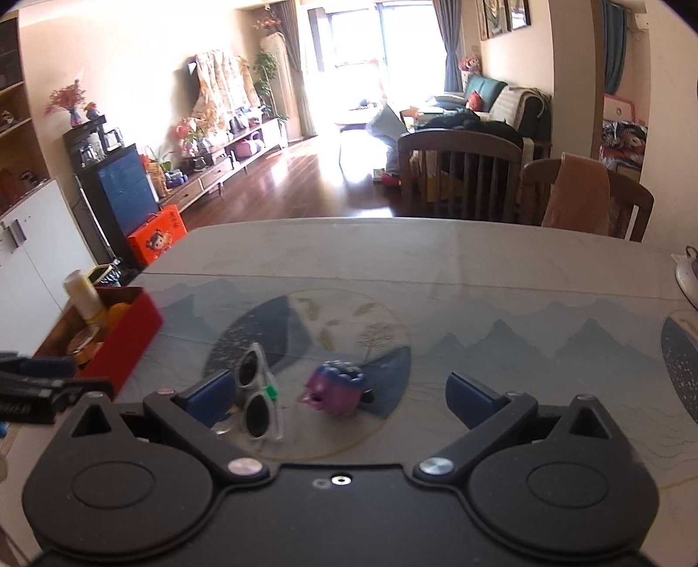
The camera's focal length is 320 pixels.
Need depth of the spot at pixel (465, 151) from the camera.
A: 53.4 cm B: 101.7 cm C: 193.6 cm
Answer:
B
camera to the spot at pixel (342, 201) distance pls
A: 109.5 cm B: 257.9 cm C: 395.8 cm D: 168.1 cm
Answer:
B
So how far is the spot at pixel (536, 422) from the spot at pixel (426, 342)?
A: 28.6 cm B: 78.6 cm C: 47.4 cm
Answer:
A
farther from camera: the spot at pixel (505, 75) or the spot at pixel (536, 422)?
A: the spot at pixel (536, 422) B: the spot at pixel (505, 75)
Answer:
B
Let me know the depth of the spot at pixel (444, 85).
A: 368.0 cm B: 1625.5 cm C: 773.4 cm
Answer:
A
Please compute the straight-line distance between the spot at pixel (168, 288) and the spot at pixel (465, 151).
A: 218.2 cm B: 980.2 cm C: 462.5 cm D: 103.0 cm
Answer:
D
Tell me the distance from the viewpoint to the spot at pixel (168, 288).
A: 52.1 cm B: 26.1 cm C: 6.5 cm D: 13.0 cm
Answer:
A
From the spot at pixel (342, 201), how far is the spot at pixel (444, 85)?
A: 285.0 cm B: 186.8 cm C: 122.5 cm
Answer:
A
